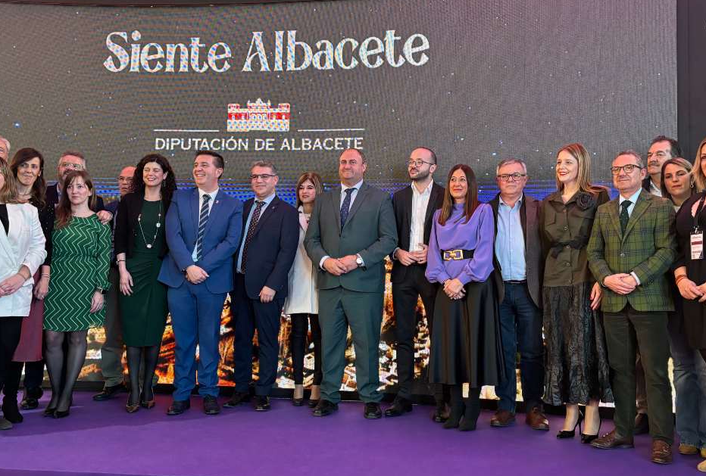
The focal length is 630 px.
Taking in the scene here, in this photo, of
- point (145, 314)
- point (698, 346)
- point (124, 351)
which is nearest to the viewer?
point (698, 346)

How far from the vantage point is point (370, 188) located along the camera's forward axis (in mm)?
4111

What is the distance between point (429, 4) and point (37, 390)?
3.90 m

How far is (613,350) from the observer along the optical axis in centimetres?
321

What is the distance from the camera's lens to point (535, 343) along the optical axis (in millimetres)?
3712

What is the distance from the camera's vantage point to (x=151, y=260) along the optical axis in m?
4.04

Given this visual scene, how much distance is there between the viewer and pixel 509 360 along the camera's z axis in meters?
3.73

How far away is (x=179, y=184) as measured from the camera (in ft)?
16.7

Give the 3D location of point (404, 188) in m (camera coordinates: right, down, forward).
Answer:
(0.37, -0.36, 4.56)

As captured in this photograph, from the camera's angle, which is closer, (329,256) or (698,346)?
(698,346)

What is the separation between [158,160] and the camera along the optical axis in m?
4.08

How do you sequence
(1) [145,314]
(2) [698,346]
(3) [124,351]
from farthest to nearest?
(3) [124,351]
(1) [145,314]
(2) [698,346]

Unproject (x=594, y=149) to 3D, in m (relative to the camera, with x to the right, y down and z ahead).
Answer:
(1.71, -0.63, 4.45)

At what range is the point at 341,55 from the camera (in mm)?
5005

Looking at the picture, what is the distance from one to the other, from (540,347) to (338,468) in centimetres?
154

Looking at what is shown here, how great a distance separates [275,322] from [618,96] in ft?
9.30

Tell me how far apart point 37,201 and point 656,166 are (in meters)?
3.76

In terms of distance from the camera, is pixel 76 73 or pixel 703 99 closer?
pixel 703 99

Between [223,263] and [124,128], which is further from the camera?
[124,128]

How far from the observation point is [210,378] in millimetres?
4030

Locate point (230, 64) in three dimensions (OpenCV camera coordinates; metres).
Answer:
(-0.98, -1.39, 5.14)

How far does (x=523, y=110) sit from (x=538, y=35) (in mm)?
549

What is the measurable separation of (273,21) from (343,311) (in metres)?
2.52
